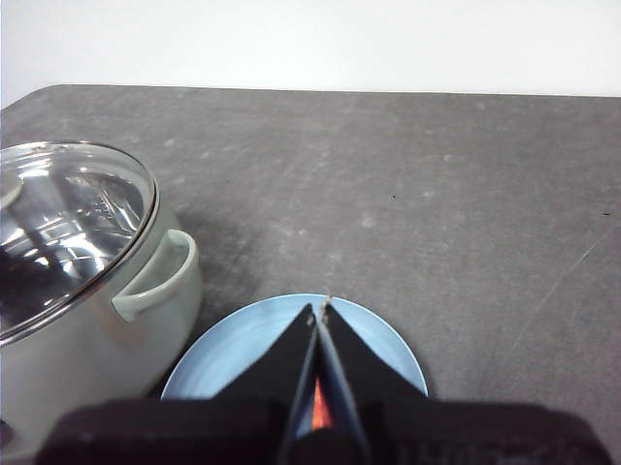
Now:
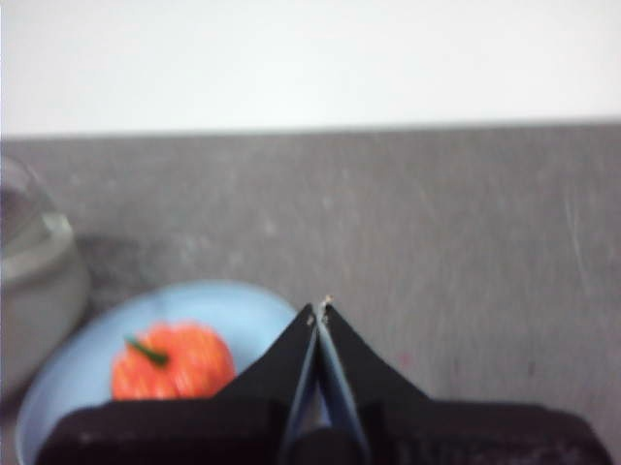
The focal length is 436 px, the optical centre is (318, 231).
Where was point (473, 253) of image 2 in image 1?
[594, 277]
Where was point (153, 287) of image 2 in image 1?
[258, 282]
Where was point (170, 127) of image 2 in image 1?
[256, 83]
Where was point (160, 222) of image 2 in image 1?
[257, 205]
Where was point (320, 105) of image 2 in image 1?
[419, 65]
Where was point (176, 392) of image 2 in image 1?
hidden
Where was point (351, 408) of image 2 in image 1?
on the gripper
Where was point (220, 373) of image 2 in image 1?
hidden
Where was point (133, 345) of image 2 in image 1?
hidden
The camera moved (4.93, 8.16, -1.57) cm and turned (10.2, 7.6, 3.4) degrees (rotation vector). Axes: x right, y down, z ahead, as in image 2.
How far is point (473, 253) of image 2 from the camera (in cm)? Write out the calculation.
Match in image 1: (594, 277)
Lens distortion: small
With the camera's turn undone = (594, 277) rotated by (-10.2, -7.6, -3.4) degrees = (530, 337)
Parallax in y = 337 - 253 = 84 px
Pixels from centre = 337 - 231 = 106 px
Depth = (focal length * move down - pixels from centre * move ahead) / parallax = (436 * 8.16 - 106 * (-1.57)) / 84 = (3557.76 - (-166.42)) / 84 = 3724.18 / 84 = 44.3 cm
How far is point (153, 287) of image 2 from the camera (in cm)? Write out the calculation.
Match in image 1: (258, 282)
Lens distortion: small
With the camera's turn undone = (258, 282) rotated by (-10.2, -7.6, -3.4) degrees = (200, 372)
Parallax in y = 372 - 287 = 85 px
Pixels from centre = 372 - 231 = 141 px
Depth = (focal length * move down - pixels from centre * move ahead) / parallax = (436 * 8.16 - 141 * (-1.57)) / 85 = (3557.76 - (-221.37)) / 85 = 3779.13 / 85 = 44.5 cm
